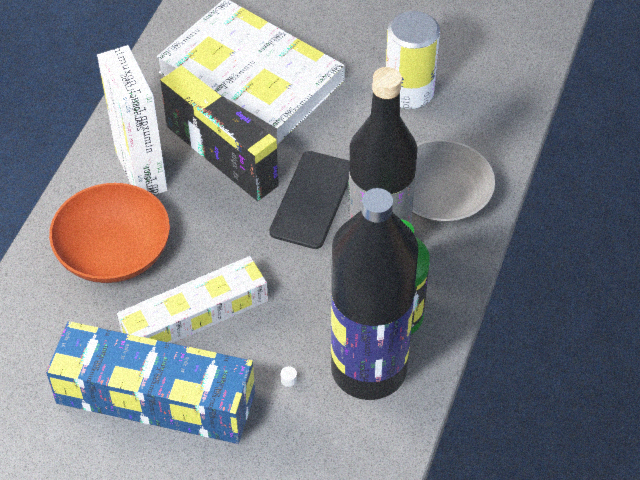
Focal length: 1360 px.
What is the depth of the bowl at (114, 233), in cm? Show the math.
True span ≈ 14.2 cm
Endpoints: (49, 233), (168, 233)
Span in the image = 168 − 49 = 119 px
Depth = focal length × true span / span in the image = 1360 × 14.2 / 119 = 162.3 cm
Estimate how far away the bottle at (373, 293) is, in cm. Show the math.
True span ≈ 8.5 cm
Endpoints: (331, 293), (413, 294)
Span in the image = √((413 − 331)² + (294 − 293)²) = 82 px
Depth = focal length × true span / span in the image = 1360 × 8.5 / 82 = 141.0 cm
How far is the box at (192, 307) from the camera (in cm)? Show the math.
True span ≈ 16.8 cm
Endpoints: (130, 334), (262, 277)
Span in the image = √((262 − 130)² + (334 − 277)²) = 144 px
Depth = focal length × true span / span in the image = 1360 × 16.8 / 144 = 158.7 cm
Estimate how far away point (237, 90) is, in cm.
178.1
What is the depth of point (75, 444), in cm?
150.9
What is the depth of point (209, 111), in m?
1.678
